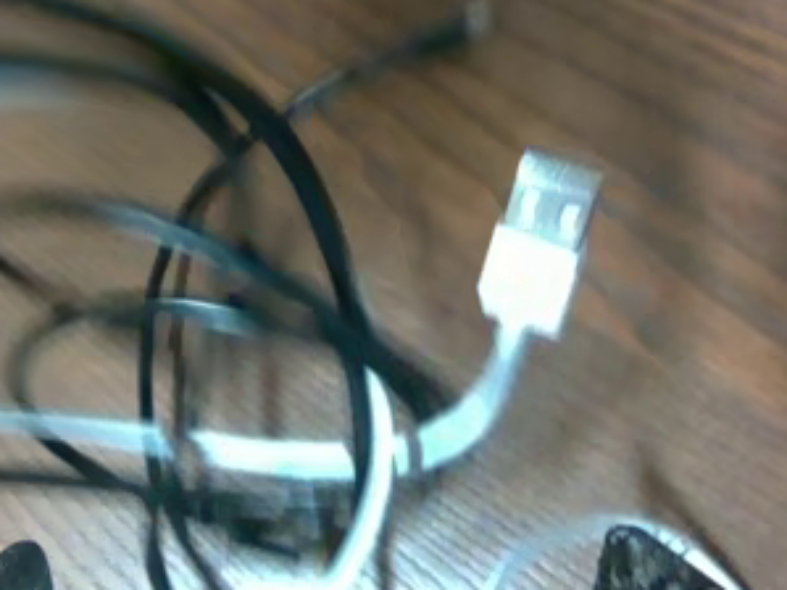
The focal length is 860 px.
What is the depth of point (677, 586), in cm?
7.8
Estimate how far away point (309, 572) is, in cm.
25.6
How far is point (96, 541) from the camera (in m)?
0.288
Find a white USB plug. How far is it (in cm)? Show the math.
Pixel: (527, 285)
Opposite edges: (513, 328), (564, 159)
Apparent span = √((564 − 513)² + (328 − 159)²) = 177 px
Actual span ≈ 5.1 cm
Distance from the camera = focal length × actual span / apparent span = 860 × 5.1 / 177 = 24.8 cm
